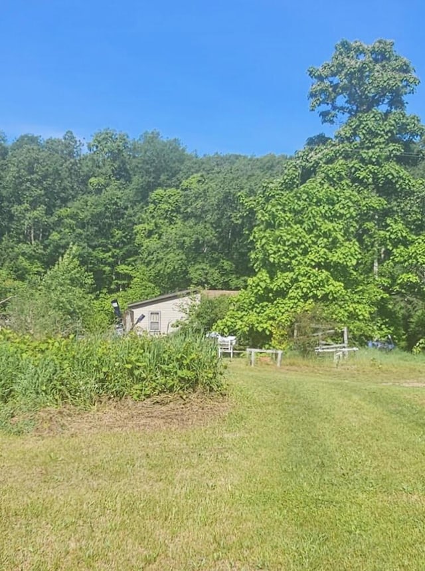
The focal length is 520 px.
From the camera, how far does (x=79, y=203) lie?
41.4 meters

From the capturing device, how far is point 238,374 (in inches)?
428

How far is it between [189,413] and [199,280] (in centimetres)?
2730

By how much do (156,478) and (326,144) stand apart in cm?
2896

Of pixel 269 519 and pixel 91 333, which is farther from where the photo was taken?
pixel 91 333

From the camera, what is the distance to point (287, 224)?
19.3m

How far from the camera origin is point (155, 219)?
40812mm

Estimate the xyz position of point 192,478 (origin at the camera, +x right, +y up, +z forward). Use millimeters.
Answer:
(-169, -1605, 4352)

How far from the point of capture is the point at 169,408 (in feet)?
22.1

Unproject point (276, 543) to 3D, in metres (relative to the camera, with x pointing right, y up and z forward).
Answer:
(0.39, -1.57, 3.17)

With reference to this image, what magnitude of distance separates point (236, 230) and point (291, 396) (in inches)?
1071

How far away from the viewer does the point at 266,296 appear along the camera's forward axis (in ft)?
63.1

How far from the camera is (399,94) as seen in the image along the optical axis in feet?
98.1

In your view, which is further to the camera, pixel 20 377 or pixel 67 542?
pixel 20 377

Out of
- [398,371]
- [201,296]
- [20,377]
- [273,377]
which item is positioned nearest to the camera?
[20,377]

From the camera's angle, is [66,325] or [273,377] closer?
[273,377]

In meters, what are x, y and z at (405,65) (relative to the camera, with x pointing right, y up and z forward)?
(11.27, 12.84, 30.52)

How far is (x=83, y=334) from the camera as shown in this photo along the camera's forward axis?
9.48 meters

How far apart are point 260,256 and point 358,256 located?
11.7 feet

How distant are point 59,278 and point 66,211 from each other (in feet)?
48.1

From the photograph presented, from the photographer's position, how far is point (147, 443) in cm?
541

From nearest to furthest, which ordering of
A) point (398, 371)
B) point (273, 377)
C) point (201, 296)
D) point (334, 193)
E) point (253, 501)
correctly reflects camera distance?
point (253, 501) < point (273, 377) < point (398, 371) < point (334, 193) < point (201, 296)

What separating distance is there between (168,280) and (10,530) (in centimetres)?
3215
